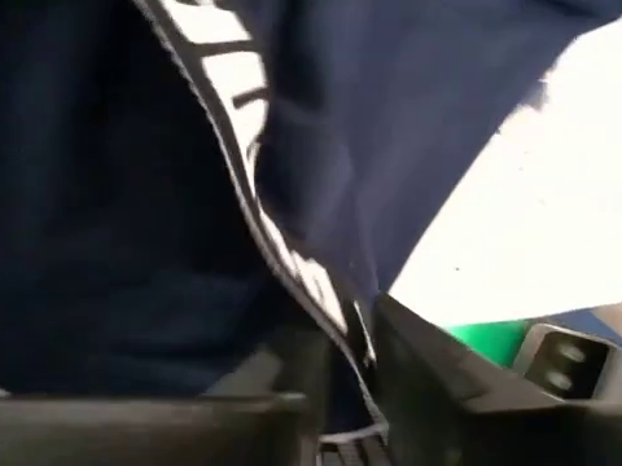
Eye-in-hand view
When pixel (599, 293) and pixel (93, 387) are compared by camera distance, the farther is pixel (599, 293).
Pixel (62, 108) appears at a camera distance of 12.5 cm.
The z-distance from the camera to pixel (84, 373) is 13.0 cm.
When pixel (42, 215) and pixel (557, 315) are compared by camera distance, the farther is pixel (557, 315).
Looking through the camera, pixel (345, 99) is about 16.7 cm away.
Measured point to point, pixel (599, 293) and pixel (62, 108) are 34.9 cm apart.
